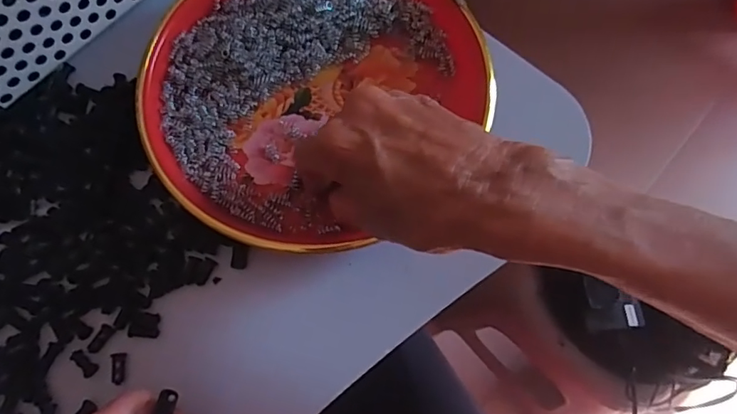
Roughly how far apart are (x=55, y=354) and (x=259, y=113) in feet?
0.616

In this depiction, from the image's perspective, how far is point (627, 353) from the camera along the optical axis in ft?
2.182

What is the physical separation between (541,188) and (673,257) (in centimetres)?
5.2

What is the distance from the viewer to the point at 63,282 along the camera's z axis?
29.3cm

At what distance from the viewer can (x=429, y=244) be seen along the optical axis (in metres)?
0.225

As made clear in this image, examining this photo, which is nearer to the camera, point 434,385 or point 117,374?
point 117,374

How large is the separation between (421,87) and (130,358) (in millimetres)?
246

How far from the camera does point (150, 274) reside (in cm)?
29.9

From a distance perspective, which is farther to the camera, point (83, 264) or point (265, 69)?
point (265, 69)

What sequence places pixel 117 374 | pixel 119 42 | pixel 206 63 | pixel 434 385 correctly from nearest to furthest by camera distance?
pixel 117 374 < pixel 206 63 < pixel 119 42 < pixel 434 385

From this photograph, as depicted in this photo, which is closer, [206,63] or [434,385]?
[206,63]

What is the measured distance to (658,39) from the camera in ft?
5.217

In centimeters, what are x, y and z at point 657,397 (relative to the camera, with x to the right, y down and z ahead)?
(36.5, 24.1, 68.3)

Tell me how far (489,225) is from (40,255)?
0.866 ft

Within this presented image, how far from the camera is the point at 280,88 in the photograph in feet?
1.091

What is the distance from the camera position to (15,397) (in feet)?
0.894

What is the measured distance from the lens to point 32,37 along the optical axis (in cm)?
29.8

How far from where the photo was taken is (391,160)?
22.2 cm

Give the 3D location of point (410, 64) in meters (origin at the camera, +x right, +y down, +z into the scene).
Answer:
(0.028, -0.099, 0.346)

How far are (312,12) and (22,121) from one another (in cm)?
20.8

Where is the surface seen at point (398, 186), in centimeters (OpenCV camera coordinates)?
(1.2, -0.9, 22.0)

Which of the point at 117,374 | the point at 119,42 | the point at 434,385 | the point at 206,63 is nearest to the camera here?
the point at 117,374

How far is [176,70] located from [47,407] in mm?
214
